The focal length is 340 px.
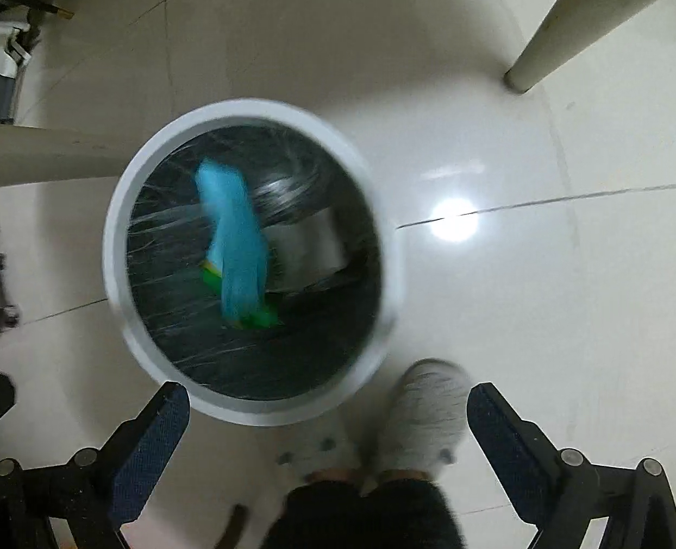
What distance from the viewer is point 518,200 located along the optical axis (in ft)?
1.29

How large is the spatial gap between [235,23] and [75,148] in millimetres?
315

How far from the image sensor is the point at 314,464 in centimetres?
42.0

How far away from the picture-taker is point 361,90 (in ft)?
1.31

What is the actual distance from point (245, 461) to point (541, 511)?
0.61 meters

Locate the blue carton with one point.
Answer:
(235, 246)

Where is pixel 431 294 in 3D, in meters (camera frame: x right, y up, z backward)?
(0.124, -0.026, -0.434)

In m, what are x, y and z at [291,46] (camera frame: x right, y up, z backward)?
(-0.063, 0.328, -0.399)

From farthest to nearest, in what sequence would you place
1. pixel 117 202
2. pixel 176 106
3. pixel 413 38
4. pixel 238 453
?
pixel 238 453 > pixel 176 106 > pixel 413 38 > pixel 117 202

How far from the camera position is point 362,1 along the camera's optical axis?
36.9cm

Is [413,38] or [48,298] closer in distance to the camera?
[413,38]

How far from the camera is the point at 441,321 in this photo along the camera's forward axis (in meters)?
0.44

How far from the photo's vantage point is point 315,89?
1.335ft

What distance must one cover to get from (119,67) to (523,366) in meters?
0.87

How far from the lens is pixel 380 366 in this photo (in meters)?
0.46

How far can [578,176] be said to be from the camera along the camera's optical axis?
370 mm

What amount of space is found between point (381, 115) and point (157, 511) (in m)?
1.01

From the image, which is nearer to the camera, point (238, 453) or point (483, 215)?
point (483, 215)

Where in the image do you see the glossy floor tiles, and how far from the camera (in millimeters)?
(449,225), 413 millimeters
